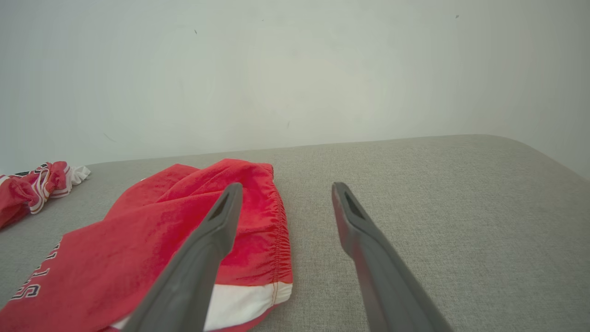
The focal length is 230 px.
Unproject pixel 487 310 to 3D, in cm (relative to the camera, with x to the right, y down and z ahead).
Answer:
(13.6, 9.0, 15.4)

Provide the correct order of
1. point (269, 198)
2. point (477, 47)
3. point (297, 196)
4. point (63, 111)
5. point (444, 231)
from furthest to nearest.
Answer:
point (63, 111) > point (477, 47) > point (297, 196) > point (444, 231) > point (269, 198)

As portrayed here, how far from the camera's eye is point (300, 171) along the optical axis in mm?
339

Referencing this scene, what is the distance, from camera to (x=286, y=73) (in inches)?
20.45

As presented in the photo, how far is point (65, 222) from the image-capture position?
0.304m

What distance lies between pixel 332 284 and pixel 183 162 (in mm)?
374

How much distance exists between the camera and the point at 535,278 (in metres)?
0.166

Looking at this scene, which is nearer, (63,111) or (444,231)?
(444,231)

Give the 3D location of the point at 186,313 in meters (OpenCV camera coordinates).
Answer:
(-0.028, 0.033, 0.057)

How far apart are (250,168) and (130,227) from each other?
0.104m

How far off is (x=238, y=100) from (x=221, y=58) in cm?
9.8

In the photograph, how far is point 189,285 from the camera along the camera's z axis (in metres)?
0.062

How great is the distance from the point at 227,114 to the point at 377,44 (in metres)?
0.385

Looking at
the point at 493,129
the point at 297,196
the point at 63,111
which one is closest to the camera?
the point at 297,196

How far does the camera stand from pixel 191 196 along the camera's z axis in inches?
7.45

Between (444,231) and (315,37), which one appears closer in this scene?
(444,231)

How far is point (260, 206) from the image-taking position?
7.35 inches

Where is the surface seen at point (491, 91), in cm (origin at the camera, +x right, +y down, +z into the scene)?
(42.6, -20.2, 48.0)

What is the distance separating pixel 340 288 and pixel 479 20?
570 mm

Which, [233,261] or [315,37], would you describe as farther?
[315,37]

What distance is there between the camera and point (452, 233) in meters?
0.211

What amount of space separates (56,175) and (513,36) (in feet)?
2.918

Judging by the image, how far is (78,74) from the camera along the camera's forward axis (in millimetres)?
580
